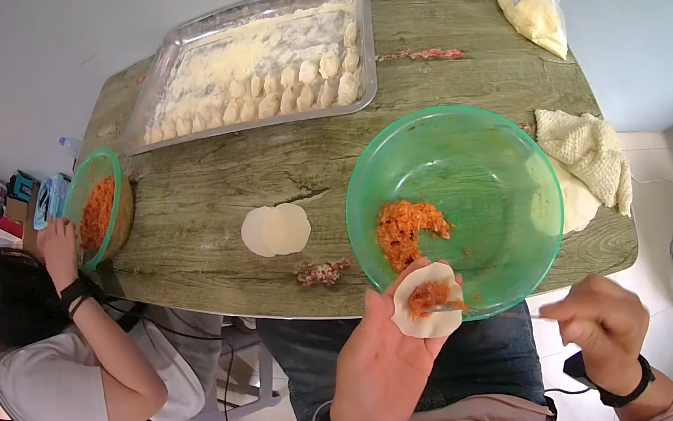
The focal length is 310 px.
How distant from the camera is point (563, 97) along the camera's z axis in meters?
0.365

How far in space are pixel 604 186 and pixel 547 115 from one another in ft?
0.453

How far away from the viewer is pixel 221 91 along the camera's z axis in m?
0.510

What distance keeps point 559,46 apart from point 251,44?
59.4 cm

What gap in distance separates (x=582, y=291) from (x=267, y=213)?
0.379 meters

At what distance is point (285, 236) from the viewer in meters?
0.404

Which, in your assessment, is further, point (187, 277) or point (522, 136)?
point (187, 277)

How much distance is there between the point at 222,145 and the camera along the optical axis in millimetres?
475

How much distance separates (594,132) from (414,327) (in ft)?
1.174

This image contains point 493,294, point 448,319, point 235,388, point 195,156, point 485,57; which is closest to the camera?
point 448,319

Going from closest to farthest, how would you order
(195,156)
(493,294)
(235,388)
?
1. (493,294)
2. (195,156)
3. (235,388)

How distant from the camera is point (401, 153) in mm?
366

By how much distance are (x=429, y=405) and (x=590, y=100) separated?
0.542 meters

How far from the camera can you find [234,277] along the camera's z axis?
40.8 cm

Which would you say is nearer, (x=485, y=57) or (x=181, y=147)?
(x=485, y=57)

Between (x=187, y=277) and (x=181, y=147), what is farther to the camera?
(x=181, y=147)

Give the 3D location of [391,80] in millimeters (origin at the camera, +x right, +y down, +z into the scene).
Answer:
(82, -202, 437)

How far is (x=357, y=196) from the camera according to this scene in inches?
12.47

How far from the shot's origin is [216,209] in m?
0.444

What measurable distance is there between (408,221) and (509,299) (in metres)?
0.147

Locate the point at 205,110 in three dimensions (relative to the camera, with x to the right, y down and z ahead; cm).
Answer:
(-24.6, -17.6, 50.2)

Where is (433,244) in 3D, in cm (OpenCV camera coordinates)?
(11.7, 4.3, 35.8)

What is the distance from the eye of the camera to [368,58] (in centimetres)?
40.0
